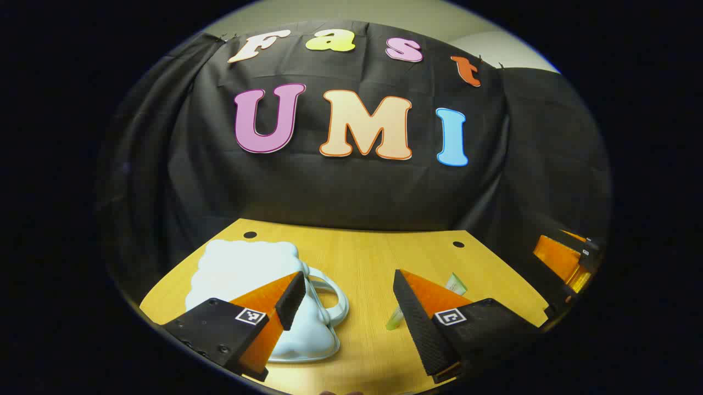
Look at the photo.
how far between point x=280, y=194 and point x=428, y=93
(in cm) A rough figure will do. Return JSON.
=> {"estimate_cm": 78}
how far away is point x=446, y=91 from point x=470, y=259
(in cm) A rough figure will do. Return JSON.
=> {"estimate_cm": 81}
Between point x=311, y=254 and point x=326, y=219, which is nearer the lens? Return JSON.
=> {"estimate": "point x=311, y=254"}
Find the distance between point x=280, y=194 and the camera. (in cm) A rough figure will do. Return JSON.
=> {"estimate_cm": 67}
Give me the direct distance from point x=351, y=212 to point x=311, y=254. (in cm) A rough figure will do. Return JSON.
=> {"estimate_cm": 26}
